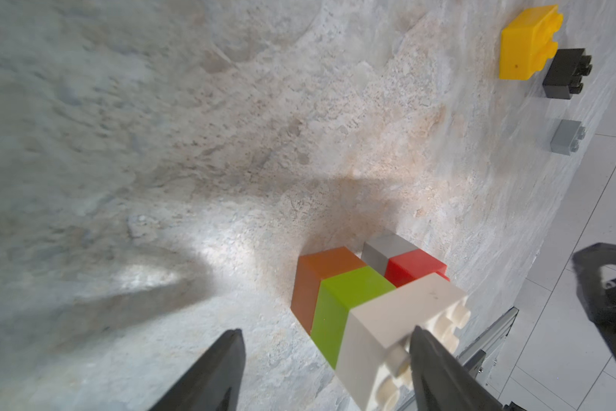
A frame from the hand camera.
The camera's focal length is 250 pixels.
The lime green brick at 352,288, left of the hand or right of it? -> Right
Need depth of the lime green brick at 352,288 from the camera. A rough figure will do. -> ~4 inches
